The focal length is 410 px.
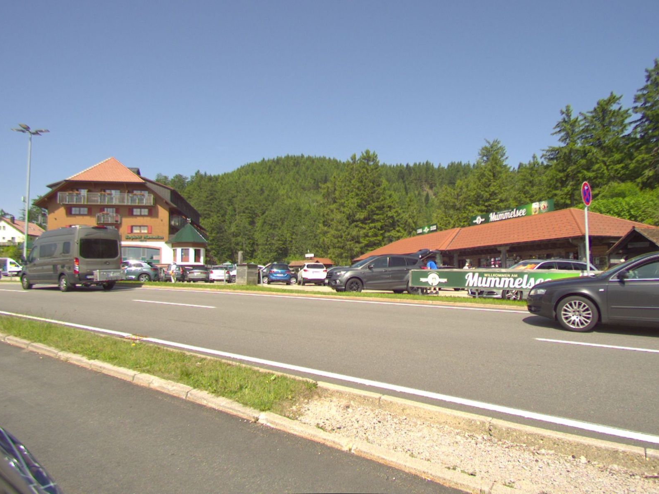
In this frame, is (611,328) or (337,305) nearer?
(611,328)

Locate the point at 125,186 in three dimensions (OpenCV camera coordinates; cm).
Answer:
(-3356, -973, 6857)

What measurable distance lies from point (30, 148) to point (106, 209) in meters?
41.3

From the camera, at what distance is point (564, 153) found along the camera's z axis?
195 feet

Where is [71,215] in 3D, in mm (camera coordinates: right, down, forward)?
(-41770, -5053, 67877)

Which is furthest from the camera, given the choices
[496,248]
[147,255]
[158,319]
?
[147,255]

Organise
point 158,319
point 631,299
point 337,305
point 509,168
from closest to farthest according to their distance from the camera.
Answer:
point 631,299 < point 158,319 < point 337,305 < point 509,168

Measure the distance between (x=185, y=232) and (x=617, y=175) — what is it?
65.9 metres

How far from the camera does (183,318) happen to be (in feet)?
31.3

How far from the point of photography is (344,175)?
70.0 metres

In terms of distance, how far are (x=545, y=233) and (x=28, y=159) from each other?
37.5 metres

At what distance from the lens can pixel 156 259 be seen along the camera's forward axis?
69681 mm

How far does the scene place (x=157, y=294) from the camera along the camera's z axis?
53.8ft

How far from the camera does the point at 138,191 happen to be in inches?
2731

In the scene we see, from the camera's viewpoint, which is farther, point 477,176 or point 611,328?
point 477,176

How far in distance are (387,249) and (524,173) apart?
35415 mm

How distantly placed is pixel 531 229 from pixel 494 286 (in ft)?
77.3

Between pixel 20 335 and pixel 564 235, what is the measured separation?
28.9 meters

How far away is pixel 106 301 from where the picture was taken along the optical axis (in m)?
13.7

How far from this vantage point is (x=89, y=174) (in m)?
67.3

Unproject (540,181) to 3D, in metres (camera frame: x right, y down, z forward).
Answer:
(38.41, -11.58, 73.58)

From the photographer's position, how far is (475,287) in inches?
467

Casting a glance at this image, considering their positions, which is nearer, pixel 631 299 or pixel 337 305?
pixel 631 299
